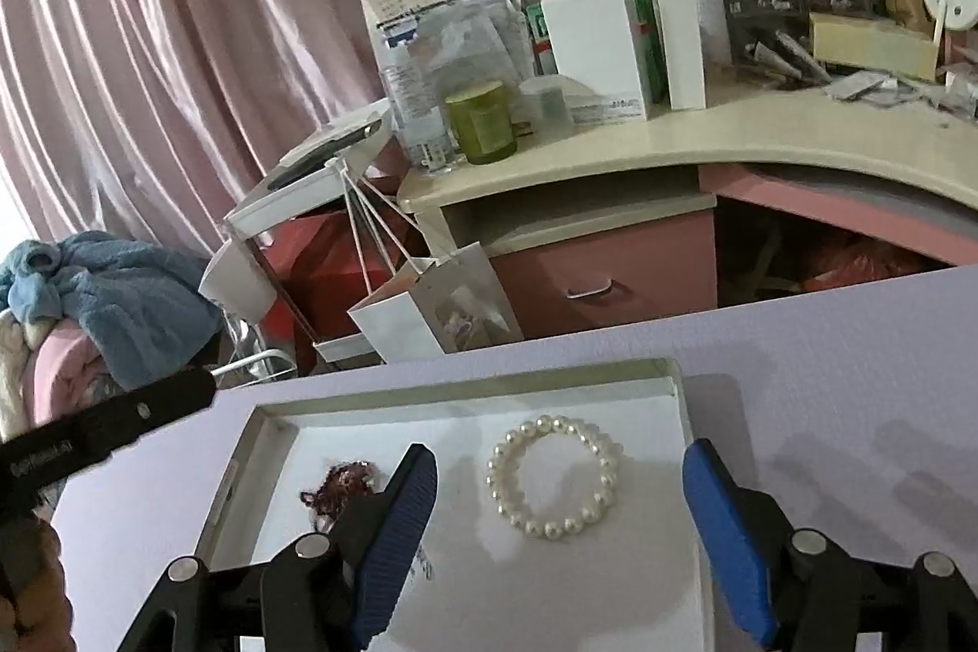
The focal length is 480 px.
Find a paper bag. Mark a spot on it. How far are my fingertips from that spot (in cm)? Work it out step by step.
Where the fingertips would meet: pixel (563, 460), depth ≈ 12.9 cm
Paper bag: pixel (438, 306), depth ≈ 57.9 cm
Forward = object depth - fingertip depth = 57.9 - 12.9 = 45.0 cm
Right of the fingertips ≈ -15.3 cm
Down from the fingertips ≈ -6.5 cm
Distance = √(forward² + right² + down²) = √(45.0² + (-15.3)² + (-6.5)²) = 48.0 cm
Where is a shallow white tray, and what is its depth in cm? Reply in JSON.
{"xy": [515, 647], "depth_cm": 17.6}
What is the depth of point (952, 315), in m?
0.23
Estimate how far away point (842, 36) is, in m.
0.53
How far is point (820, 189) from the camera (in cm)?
47.6
